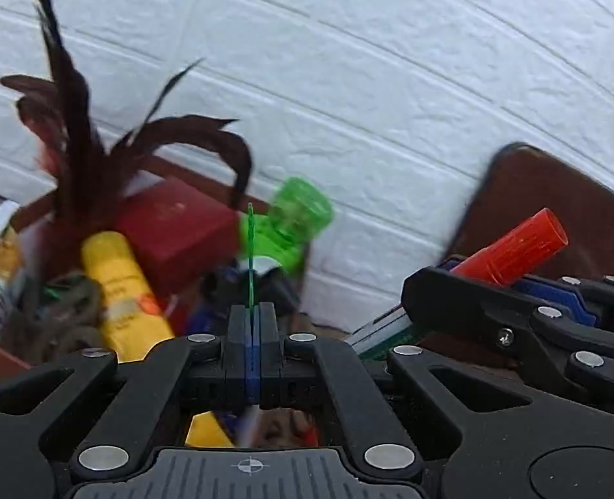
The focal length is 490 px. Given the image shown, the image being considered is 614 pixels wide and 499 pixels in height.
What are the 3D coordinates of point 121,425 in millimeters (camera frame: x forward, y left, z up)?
(68, 28, -28)

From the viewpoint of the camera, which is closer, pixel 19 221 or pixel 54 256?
pixel 19 221

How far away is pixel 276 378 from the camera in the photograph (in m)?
0.102

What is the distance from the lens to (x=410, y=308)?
0.160 meters

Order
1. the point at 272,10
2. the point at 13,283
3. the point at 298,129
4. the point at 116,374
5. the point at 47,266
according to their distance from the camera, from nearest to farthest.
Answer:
the point at 116,374 → the point at 13,283 → the point at 47,266 → the point at 272,10 → the point at 298,129

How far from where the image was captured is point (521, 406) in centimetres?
7.5

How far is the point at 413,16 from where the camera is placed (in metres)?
0.395

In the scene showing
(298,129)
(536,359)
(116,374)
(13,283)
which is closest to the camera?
(116,374)

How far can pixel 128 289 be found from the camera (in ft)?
0.910

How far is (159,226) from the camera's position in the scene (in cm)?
31.6

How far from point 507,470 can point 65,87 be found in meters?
0.305

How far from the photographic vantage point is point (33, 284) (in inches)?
10.53

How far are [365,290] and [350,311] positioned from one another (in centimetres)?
3.0

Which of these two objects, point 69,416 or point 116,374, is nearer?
point 69,416

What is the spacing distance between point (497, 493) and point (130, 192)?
1.122 feet

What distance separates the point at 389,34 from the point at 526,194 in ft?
0.706

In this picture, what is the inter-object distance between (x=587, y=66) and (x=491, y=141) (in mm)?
141

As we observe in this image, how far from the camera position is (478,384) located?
8.7cm

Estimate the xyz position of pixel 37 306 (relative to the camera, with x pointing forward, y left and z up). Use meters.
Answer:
(0.254, 0.157, -0.037)

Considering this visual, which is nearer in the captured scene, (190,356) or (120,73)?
(190,356)

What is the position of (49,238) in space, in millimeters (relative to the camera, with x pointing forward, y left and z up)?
(305, 178, 5)

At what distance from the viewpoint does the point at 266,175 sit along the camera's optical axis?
458mm

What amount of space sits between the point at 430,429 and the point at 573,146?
1.604ft
